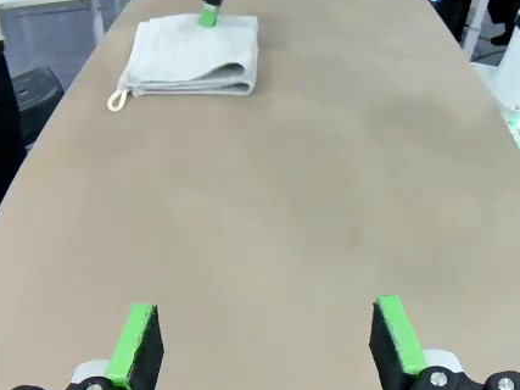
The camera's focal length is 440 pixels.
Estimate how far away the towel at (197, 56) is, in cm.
59.1
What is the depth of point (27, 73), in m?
1.441
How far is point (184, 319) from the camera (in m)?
0.334
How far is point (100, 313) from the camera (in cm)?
33.2
